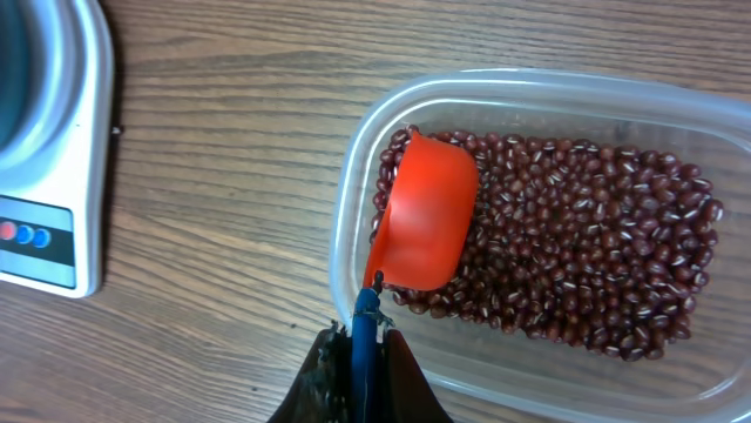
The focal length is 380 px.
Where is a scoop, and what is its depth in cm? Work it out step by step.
Location: (424, 227)
Edge pixels: (403, 286), (452, 146)
Size in the image = sqrt((452 - 403)^2 + (286 - 146)^2) = 148 px
Physical size ≈ 6.1 cm
Distance = focal length * physical size / size in the image = 380 * 6.1 / 148 = 15.7 cm
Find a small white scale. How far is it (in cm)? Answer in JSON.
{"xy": [53, 145], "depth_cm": 23.6}
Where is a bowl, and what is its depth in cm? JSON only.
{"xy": [538, 376], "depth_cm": 20.3}
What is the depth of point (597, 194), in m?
0.166
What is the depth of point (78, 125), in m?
0.234
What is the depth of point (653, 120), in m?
0.132
